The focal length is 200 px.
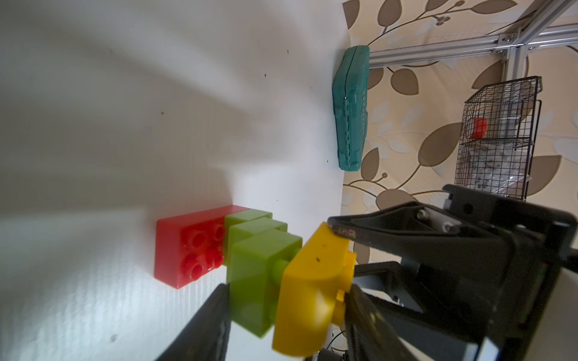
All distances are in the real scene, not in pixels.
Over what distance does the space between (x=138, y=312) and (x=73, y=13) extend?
0.419 ft

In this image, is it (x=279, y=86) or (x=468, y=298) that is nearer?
(x=468, y=298)

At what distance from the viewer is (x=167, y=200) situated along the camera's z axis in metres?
0.12

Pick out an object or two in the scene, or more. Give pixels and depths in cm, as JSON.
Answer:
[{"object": "green brick", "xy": [259, 265], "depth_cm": 8.1}]

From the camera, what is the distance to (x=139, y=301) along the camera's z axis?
107 millimetres

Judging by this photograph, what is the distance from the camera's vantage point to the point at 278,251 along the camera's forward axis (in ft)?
0.29

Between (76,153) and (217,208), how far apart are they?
82mm

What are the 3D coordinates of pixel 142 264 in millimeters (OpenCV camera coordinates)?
(-77, 42, 107)

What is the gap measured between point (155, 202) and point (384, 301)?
0.469 feet

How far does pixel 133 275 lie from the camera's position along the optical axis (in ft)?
0.34

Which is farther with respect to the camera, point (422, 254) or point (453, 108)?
point (453, 108)

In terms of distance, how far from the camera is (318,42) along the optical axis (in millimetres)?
321

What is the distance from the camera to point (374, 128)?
697mm

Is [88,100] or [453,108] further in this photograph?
[453,108]

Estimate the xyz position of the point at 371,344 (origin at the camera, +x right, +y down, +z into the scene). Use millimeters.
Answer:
(27, 50, 65)

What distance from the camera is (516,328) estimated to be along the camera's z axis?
0.321 feet

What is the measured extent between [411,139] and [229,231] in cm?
70.6

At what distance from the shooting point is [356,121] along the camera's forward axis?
450 mm
